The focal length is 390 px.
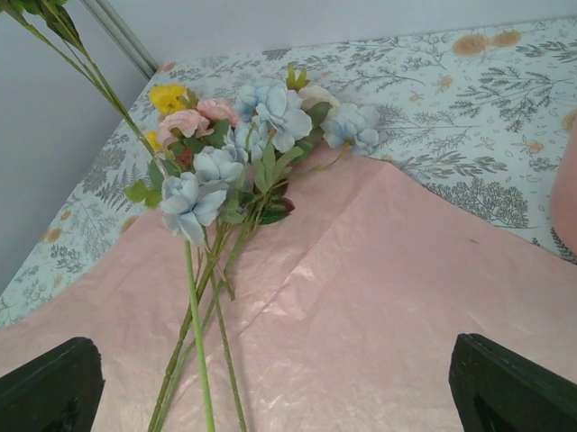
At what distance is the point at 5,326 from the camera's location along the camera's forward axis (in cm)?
55.8

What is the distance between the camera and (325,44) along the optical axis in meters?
0.621

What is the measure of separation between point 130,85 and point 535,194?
0.753 m

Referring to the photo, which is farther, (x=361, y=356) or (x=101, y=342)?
(x=101, y=342)

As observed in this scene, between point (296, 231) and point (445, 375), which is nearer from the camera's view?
point (445, 375)

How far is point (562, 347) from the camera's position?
297 mm

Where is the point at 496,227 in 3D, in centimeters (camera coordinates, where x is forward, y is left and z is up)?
(36.5, -19.2, -1.1)

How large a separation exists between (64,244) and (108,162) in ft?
0.552

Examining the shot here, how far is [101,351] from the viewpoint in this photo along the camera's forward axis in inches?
17.65

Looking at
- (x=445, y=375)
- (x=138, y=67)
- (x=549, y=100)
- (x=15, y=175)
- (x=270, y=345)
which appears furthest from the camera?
(x=138, y=67)

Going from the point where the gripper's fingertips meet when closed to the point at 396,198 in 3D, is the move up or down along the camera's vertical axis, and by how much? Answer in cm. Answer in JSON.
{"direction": "up", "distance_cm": 5.3}

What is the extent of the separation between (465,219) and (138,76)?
72.1cm

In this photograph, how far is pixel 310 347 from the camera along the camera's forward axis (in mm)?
369

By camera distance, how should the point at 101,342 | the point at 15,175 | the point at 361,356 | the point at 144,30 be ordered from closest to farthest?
1. the point at 361,356
2. the point at 101,342
3. the point at 15,175
4. the point at 144,30

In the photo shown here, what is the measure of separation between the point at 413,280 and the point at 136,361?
31.4 centimetres

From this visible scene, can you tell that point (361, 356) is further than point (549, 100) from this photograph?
No

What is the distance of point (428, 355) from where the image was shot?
0.328 m

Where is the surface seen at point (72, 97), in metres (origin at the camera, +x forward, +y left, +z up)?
(0.700, 0.402, 0.220)

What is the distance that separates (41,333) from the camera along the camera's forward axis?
49.4 cm

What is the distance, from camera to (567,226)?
12.23 inches

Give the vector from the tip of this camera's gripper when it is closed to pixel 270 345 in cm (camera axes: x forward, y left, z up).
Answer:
(29.0, 1.7, -9.5)

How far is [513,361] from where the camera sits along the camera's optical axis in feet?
0.253

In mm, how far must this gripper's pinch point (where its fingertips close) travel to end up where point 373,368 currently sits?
274

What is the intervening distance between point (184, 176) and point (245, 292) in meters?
0.143

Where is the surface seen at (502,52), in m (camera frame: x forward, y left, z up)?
(0.474, -0.257, 0.196)

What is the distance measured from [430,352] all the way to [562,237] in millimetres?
143

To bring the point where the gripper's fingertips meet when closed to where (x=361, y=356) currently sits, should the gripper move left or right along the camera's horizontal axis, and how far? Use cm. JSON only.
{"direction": "right", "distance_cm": 6.7}
